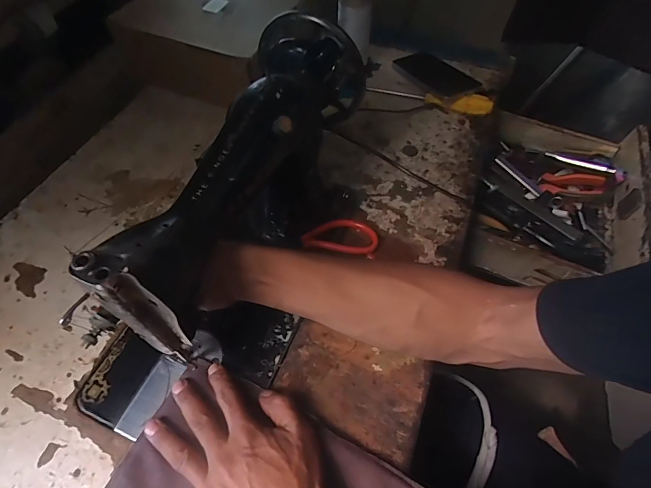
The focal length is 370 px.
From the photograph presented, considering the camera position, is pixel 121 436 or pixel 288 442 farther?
pixel 121 436

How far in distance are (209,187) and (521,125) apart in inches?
25.97

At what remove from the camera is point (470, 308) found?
0.33 metres

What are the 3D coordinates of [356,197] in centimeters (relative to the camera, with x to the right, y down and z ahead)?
(4.4, -6.7, 51.8)

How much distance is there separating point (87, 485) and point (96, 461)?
0.02 metres

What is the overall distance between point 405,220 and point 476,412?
0.30 metres

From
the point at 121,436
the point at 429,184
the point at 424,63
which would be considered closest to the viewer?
the point at 121,436

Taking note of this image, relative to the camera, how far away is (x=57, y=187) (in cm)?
51.5

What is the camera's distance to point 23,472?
0.33 metres

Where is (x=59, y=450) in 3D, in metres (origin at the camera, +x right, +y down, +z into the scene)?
(-0.250, 0.194, 0.343)

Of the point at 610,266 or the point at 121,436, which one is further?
the point at 610,266

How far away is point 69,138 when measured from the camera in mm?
634

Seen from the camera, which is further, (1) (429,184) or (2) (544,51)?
(2) (544,51)

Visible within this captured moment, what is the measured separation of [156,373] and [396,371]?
250mm

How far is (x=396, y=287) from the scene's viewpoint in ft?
1.08

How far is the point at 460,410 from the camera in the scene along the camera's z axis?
53.3 centimetres

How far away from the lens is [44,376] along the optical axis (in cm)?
38.0

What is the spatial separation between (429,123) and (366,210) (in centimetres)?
21.9

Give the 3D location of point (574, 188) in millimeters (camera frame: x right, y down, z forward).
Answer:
(442, -98, 650)

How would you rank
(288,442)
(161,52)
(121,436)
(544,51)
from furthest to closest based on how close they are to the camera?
1. (544,51)
2. (161,52)
3. (121,436)
4. (288,442)

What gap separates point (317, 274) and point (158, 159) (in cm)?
36.2

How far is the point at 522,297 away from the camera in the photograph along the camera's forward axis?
30.7 cm

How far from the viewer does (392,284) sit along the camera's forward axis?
33.0 centimetres
